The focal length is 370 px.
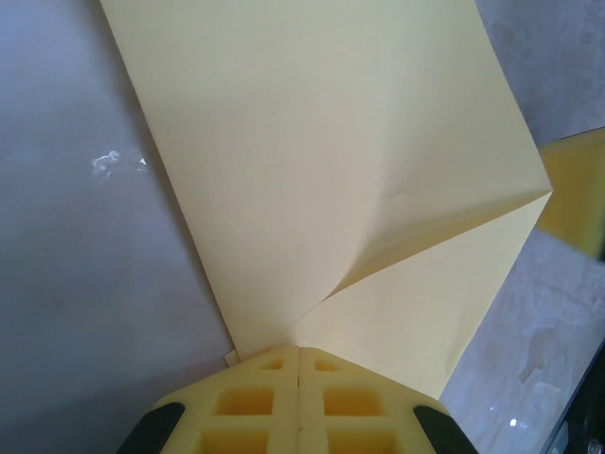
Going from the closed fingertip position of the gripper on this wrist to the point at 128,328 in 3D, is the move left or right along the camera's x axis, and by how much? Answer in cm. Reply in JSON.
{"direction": "left", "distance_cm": 3.3}

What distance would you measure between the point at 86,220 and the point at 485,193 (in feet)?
0.364

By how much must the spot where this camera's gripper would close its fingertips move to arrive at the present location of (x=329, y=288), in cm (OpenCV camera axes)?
(0.8, -1.9, 0.2)

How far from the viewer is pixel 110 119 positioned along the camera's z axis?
6.5 centimetres

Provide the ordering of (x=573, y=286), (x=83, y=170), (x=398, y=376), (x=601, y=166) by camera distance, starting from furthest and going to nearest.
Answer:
(x=573, y=286) → (x=398, y=376) → (x=601, y=166) → (x=83, y=170)

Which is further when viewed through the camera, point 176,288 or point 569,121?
point 569,121

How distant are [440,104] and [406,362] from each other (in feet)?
0.275

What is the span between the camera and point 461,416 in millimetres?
159

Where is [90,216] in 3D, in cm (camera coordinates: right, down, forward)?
(-3.6, -0.2, 6.4)

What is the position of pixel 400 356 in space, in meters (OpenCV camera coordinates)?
(0.033, 0.040, 0.116)

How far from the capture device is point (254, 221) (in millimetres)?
82

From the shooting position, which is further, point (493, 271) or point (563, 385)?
point (563, 385)

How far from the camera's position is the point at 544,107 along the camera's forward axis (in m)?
0.177

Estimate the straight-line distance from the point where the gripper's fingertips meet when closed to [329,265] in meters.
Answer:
0.026

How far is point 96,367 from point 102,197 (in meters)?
0.031

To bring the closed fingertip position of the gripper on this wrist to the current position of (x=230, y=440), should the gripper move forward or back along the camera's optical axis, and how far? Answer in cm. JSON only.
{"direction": "back", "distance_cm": 3.5}

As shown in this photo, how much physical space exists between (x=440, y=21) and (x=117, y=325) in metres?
0.126

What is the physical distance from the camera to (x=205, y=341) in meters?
0.081

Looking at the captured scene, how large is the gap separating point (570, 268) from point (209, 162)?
0.803 feet

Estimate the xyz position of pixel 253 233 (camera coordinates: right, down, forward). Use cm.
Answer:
(-0.9, 0.1, 8.3)

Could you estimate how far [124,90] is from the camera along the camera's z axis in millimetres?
65

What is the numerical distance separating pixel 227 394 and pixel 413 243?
0.069 meters

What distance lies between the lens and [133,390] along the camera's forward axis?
0.072m

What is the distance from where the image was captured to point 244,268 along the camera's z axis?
0.083 m

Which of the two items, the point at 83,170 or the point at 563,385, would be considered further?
the point at 563,385

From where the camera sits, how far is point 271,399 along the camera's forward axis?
0.071m

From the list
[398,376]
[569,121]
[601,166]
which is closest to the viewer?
[601,166]
